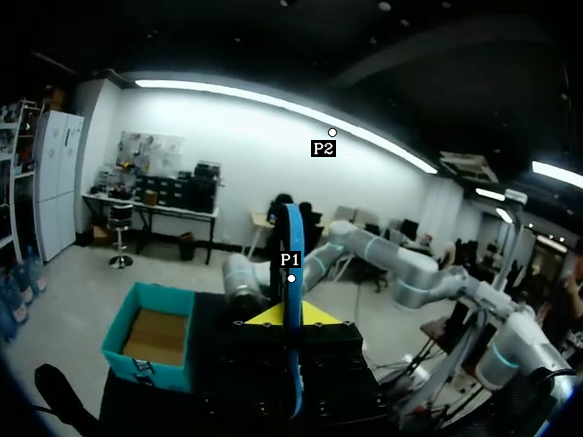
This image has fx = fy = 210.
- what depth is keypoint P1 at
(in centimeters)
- Close to 10 cm.
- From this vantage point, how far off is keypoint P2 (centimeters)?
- 341 cm or so.
